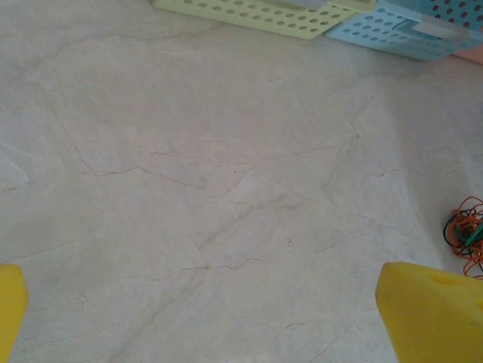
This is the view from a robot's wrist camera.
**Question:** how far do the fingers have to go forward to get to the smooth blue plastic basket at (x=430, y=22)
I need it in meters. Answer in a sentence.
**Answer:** Measured along the approach axis, the fingertips are short of the smooth blue plastic basket by 0.314m.

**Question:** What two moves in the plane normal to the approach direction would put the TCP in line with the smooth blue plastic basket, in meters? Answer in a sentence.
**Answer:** In the wrist camera view, aligning the jaws with the smooth blue plastic basket takes a move of 0.242m to the right and 0.032m up.

